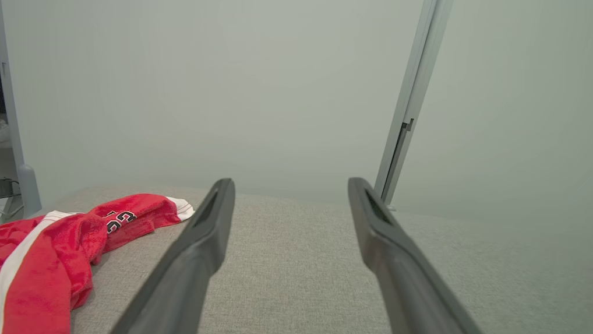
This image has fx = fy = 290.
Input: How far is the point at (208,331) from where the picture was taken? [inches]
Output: The point at (208,331) sits about 9.5 inches away.
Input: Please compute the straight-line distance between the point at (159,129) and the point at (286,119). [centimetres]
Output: 32.6 centimetres
